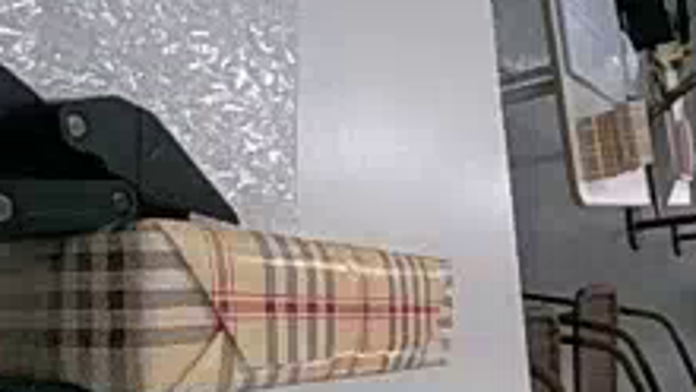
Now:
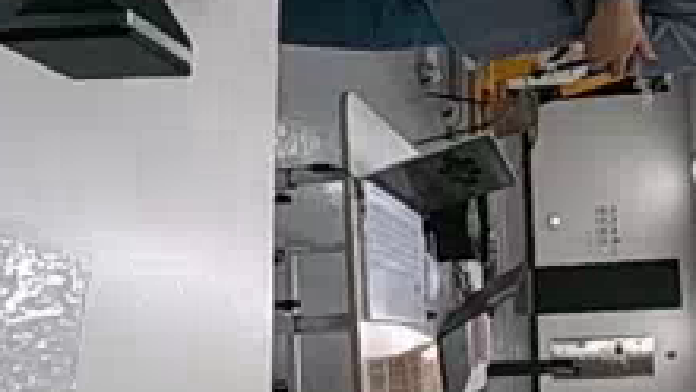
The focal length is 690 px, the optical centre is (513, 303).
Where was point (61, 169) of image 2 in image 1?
out of view
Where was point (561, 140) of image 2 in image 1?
out of view
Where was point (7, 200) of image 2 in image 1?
out of view
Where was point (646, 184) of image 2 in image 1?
out of view
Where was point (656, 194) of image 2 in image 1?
out of view
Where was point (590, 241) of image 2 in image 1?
out of view
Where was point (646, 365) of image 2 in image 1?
out of view
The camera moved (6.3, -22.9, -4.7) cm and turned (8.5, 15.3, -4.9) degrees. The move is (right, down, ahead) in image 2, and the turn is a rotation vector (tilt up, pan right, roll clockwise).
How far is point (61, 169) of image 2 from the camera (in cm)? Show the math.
In image 1: out of view, so can't triangulate
Depth ≈ 36.8 cm
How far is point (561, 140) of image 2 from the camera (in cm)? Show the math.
In image 1: out of view, so can't triangulate
Depth ≈ 964.5 cm
